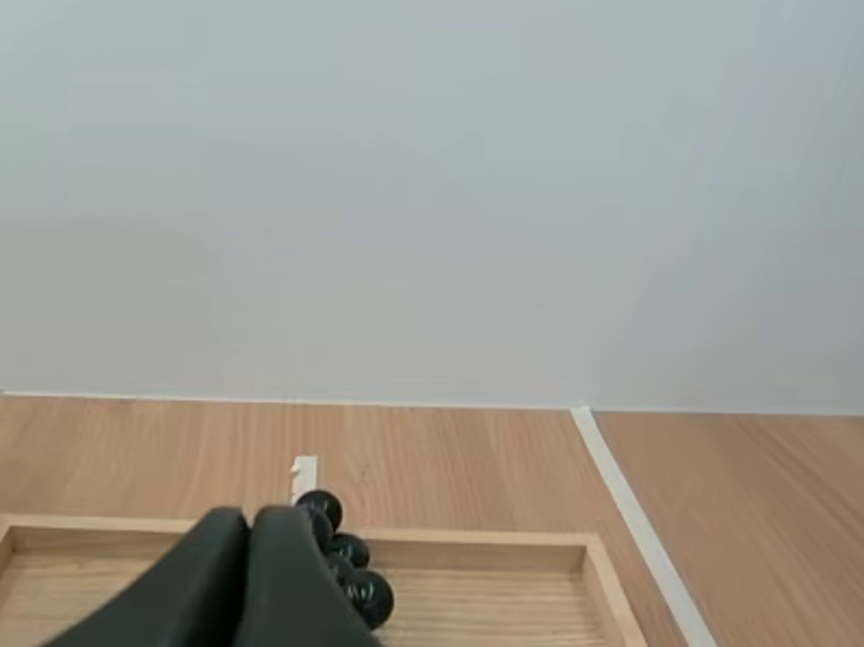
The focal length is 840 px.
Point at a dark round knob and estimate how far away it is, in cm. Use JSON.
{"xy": [371, 591], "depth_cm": 28.5}
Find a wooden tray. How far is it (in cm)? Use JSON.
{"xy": [514, 624], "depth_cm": 33.2}
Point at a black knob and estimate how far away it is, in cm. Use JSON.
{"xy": [347, 546], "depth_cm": 33.8}
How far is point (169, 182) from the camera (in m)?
0.456
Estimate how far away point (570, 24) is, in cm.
42.2
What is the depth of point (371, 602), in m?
0.283
